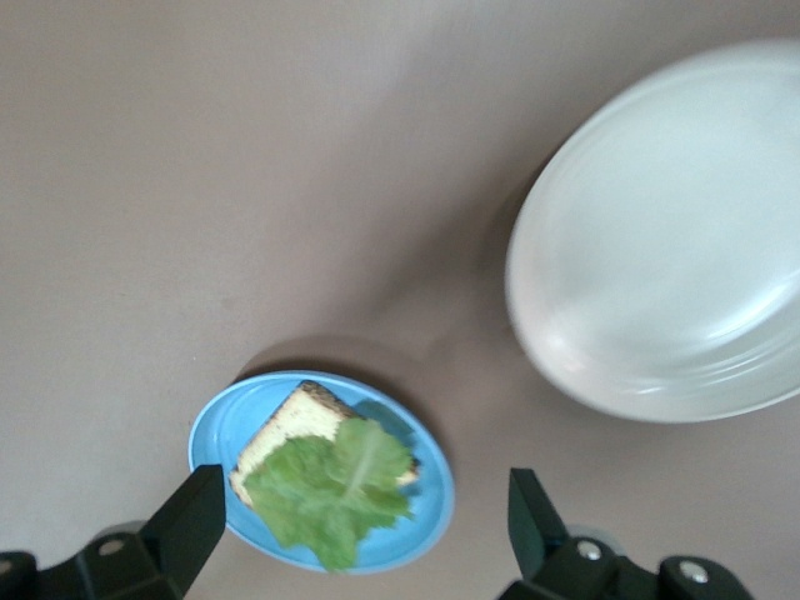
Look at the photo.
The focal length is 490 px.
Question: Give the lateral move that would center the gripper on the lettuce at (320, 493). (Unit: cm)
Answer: left 4.8 cm

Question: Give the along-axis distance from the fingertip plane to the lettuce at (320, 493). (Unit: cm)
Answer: 17.8 cm

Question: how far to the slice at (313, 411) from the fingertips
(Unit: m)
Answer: 0.183 m

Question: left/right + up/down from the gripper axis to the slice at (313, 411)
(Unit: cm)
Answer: left 5.1 cm and down 3.7 cm

